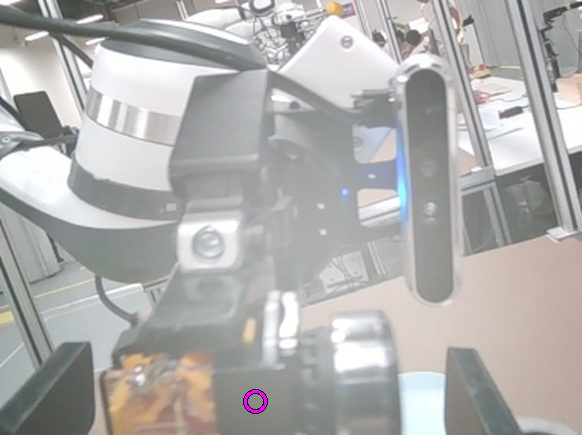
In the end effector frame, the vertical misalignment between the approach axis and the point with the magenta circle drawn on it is 19 mm down.
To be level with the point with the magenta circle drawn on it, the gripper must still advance 11 mm.
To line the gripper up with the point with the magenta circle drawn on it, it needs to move 6 mm left.
